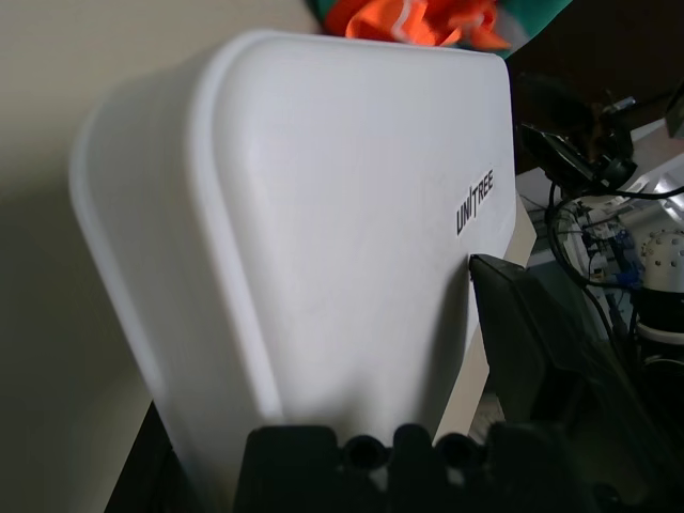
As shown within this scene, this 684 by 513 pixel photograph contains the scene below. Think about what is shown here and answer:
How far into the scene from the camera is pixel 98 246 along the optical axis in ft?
0.23

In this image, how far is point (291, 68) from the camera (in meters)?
0.07

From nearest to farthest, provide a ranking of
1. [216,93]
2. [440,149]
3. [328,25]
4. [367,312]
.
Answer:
[216,93], [367,312], [440,149], [328,25]

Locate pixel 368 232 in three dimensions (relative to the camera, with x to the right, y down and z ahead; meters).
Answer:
(0.005, -0.005, 0.086)

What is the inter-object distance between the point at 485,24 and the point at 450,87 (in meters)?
0.27

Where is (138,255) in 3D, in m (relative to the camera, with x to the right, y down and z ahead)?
(-0.033, 0.000, 0.068)

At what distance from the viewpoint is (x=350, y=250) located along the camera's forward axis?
0.266ft

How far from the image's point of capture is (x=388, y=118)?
9.2cm

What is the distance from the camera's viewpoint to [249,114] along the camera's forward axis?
0.197 feet

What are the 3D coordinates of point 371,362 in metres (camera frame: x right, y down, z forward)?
(0.006, 0.021, 0.087)

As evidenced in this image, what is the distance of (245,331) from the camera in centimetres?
6.6

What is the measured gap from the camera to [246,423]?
0.234 ft

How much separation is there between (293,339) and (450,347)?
0.235 ft

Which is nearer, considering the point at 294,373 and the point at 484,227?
the point at 294,373

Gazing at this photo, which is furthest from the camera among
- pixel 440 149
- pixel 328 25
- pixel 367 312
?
pixel 328 25

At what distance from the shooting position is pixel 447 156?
4.85 inches

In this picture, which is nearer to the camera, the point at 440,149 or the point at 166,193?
the point at 166,193

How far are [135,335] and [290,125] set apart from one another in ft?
0.15

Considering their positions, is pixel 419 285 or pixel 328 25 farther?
pixel 328 25

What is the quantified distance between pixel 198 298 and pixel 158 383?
21 millimetres

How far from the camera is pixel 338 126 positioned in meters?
0.08

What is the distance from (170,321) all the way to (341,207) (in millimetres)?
36
